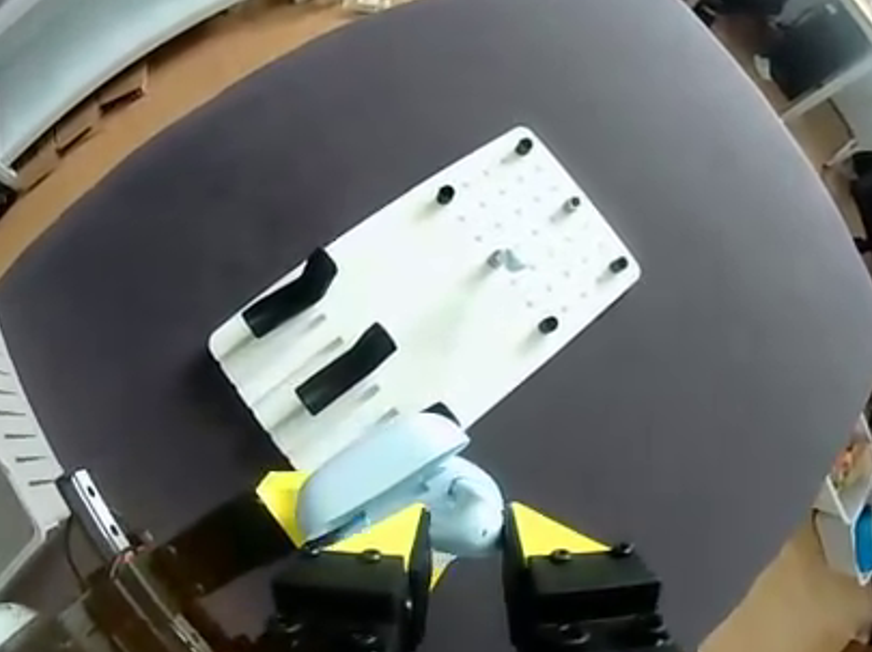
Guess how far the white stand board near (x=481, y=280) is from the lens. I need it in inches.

~12.7 in

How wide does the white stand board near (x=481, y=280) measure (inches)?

~6.2 in

